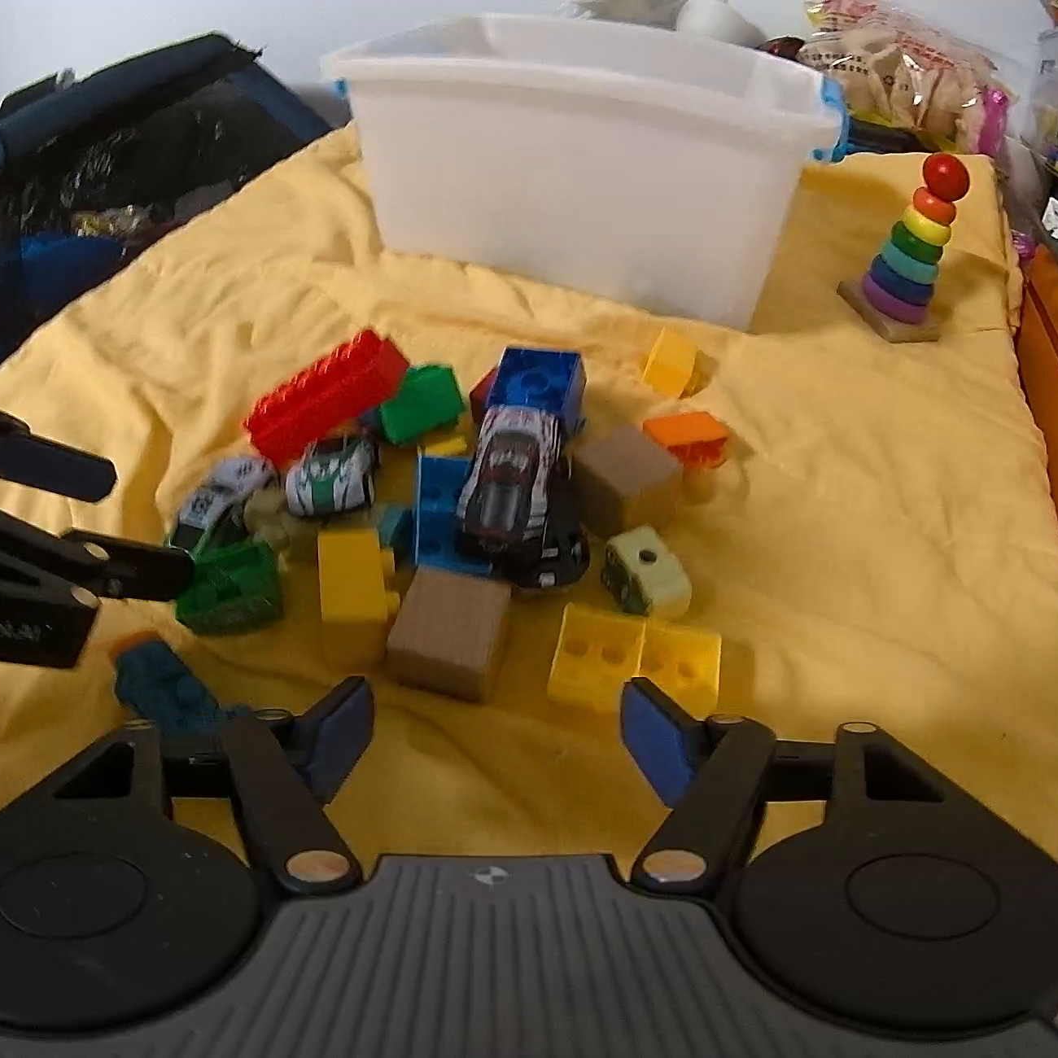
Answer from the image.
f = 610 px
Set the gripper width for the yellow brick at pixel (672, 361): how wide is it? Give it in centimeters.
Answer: 2.1 centimeters
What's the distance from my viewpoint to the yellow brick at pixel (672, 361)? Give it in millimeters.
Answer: 252 millimeters
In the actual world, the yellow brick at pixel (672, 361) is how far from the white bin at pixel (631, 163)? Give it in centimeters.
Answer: 9.7 centimeters
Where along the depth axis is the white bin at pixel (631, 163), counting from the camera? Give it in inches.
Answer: 9.2 inches
